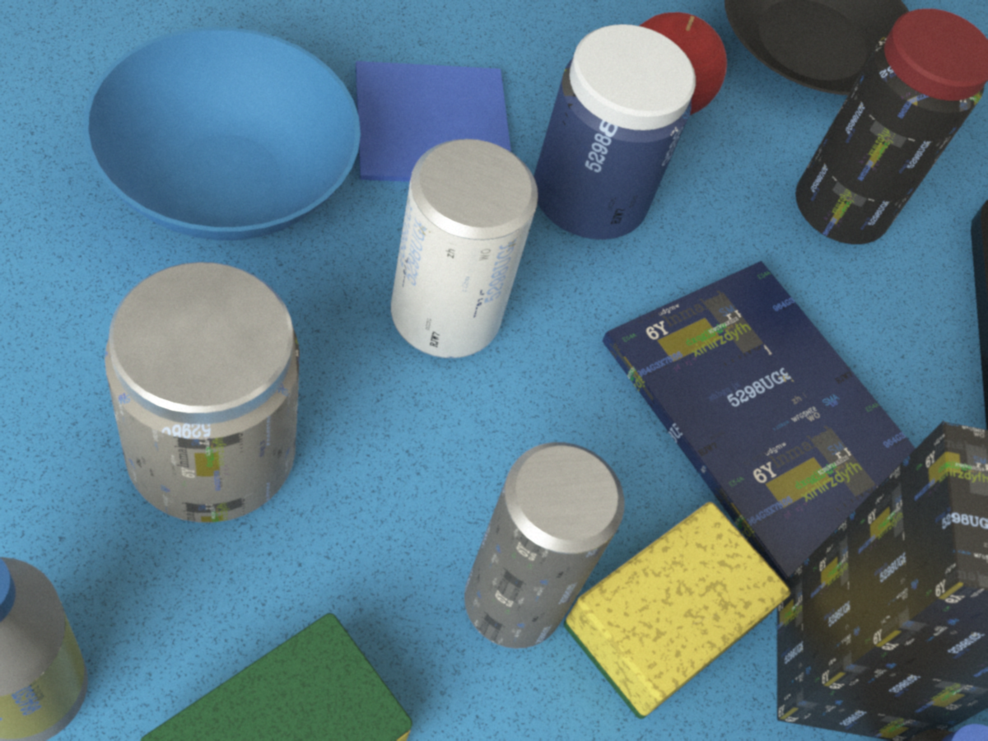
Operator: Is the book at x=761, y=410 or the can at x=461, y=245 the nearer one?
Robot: Looks like the can.
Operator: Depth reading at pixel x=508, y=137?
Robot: Approximately 31.4 in.
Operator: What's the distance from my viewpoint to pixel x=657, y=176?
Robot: Close to 28.7 in.
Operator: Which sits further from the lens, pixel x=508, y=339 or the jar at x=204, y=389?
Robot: Pixel x=508, y=339 sits farther back.
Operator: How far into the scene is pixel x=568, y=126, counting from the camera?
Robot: Looks like 27.6 in.
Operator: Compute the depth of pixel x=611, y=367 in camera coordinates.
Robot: Somewhere near 28.4 in.
